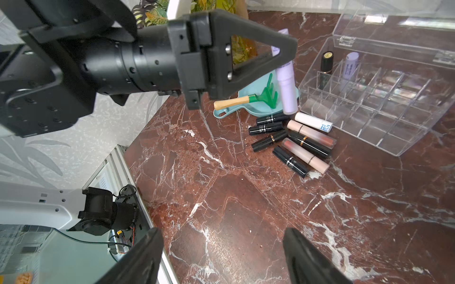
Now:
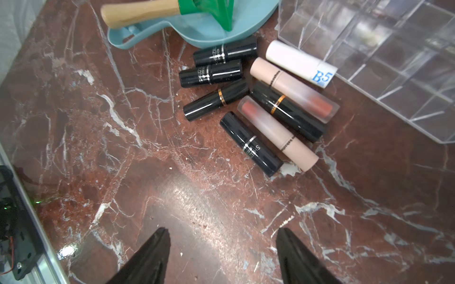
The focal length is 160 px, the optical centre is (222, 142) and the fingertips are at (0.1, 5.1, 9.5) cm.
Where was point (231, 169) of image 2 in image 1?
[280, 177]
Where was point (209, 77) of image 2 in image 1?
[265, 130]
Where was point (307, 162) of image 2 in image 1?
[323, 168]
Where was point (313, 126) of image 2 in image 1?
[324, 150]
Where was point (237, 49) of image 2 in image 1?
[279, 116]
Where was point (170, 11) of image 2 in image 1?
[244, 101]
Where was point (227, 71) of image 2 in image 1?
[274, 126]
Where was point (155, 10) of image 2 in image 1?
[237, 102]
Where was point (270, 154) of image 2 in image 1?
[302, 165]
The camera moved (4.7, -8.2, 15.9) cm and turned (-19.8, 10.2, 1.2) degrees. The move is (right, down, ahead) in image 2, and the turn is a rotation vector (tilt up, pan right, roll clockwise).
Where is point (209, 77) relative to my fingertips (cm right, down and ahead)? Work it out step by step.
Match in image 1: (265, 130)
Lens distortion: small
Corrected for the turn = (265, 130) rotated by (19.8, -10.2, -1.2) degrees = (237, 71)
Shift in x = 237 − 209 = 28 px
Pixels from centre = 237 − 222 = 15 px
Depth = (focal length × move right − pixels from centre × move ahead) ÷ shift = (160 × 4.7 − 15 × 15.9) ÷ 28 = (752 − 238.5) ÷ 28 = 513.5 ÷ 28 = 18.3 cm
Right of the camera ≈ -1.5 cm
Down from the camera ≈ -7.0 cm
Offset = (right, down, depth) − fingertips = (-1.5, -7.0, 18.3) − (0.1, 5.1, 9.5) = (-1.6, -12.1, 8.8) cm
If I closed now, would that point be between the fingertips? no
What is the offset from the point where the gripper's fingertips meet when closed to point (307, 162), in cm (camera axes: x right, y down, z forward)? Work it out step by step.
Match in image 1: (323, 168)
Lens distortion: small
Corrected for the turn = (323, 168) rotated by (19.8, -10.2, -1.2) degrees = (287, 110)
Shift in y = 110 − 162 = -52 px
Pixels from centre = 110 − 142 = -32 px
Depth = (focal length × move down − pixels from centre × move ahead) ÷ shift = (160 × (-8.2) − (-32) × 15.9) ÷ (-52) = (-1312 − (-508.8)) ÷ (-52) = -803.2 ÷ (-52) = 15.4 cm
Right of the camera ≈ 8.3 cm
Down from the camera ≈ 1.8 cm
Offset = (right, down, depth) − fingertips = (8.3, 1.8, 15.4) − (0.1, 5.1, 9.5) = (8.2, -3.3, 5.9) cm
If I closed now, would that point be between the fingertips? no
